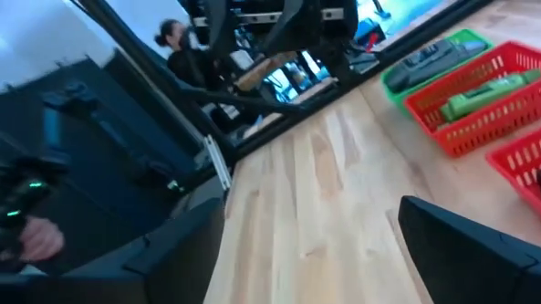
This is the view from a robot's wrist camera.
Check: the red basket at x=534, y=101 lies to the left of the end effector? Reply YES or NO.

NO

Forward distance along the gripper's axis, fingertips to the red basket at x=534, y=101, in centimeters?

23.2 centimeters more.

